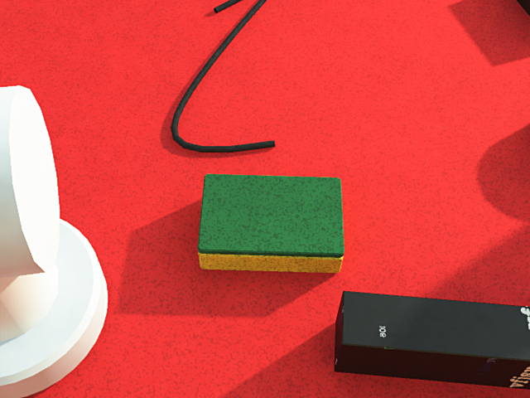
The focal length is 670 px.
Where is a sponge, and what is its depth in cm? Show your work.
Pixel: (271, 223)
Edge pixels: (199, 221), (342, 225)
Size in pixels = sqrt((342 - 199)**2 + (225 - 221)**2) = 143 px
True size ~ 10.6 cm
Distance = focal length * true size / size in pixels = 670 * 10.6 / 143 = 49.7 cm
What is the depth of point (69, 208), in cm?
53.8
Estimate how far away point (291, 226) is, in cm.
49.6
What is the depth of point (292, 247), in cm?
48.6
